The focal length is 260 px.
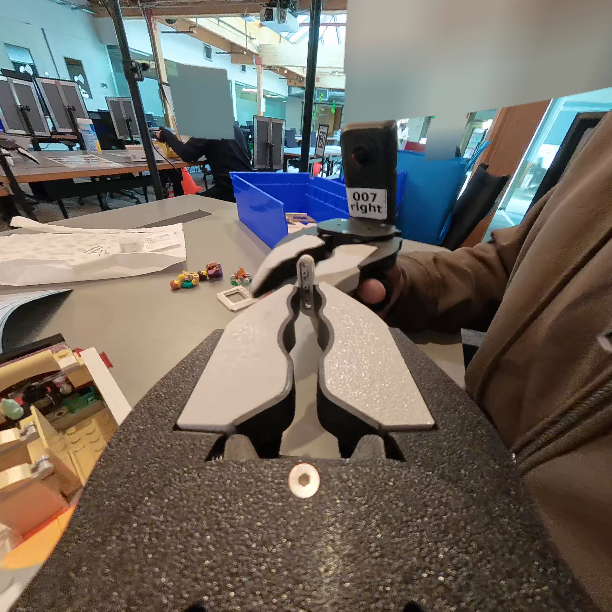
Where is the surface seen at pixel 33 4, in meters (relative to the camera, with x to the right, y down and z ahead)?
(-4.935, -5.473, 4.657)

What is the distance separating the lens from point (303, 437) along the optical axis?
0.201 metres

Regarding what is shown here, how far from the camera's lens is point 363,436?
6.0 centimetres

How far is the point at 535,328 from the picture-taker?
18.8cm

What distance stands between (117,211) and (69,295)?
0.376 meters

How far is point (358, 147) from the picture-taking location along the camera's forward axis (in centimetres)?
20.6

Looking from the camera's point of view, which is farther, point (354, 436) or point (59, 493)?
point (59, 493)

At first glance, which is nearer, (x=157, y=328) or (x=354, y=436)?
(x=354, y=436)

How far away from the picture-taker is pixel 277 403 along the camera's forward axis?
69 millimetres

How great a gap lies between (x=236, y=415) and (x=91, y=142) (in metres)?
2.615

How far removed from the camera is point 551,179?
550 millimetres

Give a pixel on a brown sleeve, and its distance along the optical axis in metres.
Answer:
(463,274), 0.297 metres

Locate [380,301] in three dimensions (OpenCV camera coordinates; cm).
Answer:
(5.7, -0.4, 19.5)

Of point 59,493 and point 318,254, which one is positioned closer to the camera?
point 59,493

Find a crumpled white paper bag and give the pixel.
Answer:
(86, 251)

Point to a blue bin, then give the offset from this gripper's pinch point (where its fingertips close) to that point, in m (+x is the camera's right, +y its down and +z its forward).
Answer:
(265, 205), offset (-0.071, -0.166, 0.305)

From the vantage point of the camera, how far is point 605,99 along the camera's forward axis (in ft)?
10.809

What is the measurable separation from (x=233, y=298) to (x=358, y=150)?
23.1 cm

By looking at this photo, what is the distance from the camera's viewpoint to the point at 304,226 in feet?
1.946

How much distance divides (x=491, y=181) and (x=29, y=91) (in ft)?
9.133
